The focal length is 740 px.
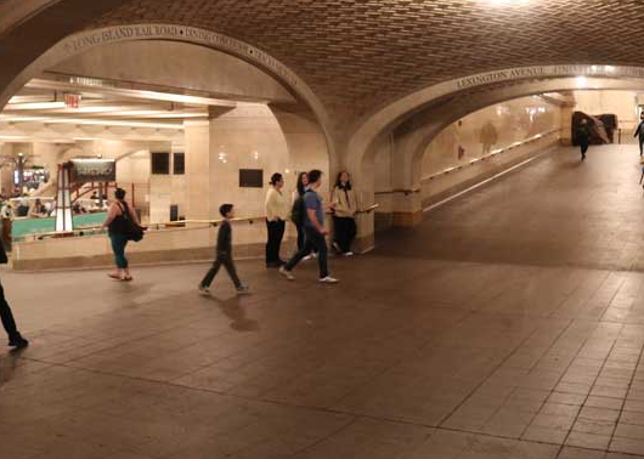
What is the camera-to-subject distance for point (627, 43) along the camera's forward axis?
11563mm

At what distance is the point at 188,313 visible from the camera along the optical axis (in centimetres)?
885

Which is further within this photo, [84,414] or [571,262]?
[571,262]

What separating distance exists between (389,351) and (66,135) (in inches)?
917

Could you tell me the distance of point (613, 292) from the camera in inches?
397

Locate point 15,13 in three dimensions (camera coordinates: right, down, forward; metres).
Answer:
(-2.65, -1.87, 6.44)

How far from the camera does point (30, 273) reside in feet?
43.0

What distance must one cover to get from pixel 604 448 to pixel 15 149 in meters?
31.5

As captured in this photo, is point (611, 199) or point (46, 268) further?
point (611, 199)

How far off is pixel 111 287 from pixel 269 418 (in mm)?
5879

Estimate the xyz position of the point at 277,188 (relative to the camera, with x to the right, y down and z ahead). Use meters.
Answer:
(-0.73, -0.68, 12.27)

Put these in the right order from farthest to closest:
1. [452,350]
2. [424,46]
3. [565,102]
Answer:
[565,102] → [424,46] → [452,350]

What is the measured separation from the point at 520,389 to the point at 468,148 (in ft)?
57.9

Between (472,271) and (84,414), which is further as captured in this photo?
(472,271)

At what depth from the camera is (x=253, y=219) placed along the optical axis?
15.1 metres

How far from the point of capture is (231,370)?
21.9 ft

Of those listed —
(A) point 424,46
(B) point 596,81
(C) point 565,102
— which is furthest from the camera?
(C) point 565,102

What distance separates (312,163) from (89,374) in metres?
8.99

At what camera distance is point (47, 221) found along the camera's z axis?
14563mm

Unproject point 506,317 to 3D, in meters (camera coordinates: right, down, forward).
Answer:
(2.17, 1.04, 8.66)

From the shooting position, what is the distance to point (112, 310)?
913 cm

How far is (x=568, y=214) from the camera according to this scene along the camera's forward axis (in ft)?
56.9

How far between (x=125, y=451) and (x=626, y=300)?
276 inches
